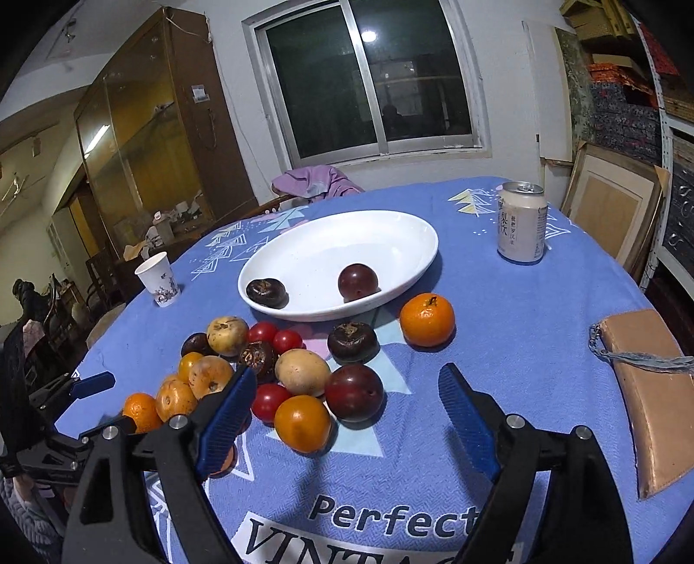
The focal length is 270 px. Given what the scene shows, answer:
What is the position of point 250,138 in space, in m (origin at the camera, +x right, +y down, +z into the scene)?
(-0.569, -0.913, 1.278)

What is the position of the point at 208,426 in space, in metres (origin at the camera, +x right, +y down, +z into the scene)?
(-0.044, 0.041, 0.068)

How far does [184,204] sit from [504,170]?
1.83 m

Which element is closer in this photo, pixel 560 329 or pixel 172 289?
pixel 560 329

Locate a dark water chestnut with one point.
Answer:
(266, 293)

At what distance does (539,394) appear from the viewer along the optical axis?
0.15 meters

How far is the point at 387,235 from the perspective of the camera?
378mm

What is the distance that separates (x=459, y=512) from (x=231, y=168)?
5.260ft

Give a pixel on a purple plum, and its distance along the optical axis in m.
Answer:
(358, 282), 0.254 m

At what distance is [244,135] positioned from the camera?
1269mm

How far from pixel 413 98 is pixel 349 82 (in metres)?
0.36

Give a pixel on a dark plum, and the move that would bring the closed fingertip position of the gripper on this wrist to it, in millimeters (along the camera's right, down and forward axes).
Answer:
(355, 393), offset (3, 24, 30)

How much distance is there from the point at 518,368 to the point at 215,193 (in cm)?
141.3

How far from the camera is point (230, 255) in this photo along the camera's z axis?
514mm

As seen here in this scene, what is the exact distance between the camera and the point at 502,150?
106.4cm

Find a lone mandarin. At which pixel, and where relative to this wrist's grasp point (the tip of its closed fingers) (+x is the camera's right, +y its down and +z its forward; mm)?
(427, 320), offset (59, -18, 69)

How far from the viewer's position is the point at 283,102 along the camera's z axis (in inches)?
49.08

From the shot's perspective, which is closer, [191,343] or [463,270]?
[191,343]

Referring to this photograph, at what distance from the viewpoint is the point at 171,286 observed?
0.40m

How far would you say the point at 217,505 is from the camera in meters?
0.13

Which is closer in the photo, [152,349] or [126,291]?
[152,349]

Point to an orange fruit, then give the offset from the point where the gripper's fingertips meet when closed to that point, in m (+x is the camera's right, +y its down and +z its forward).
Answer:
(302, 424), offset (-0.029, 0.042, 0.020)
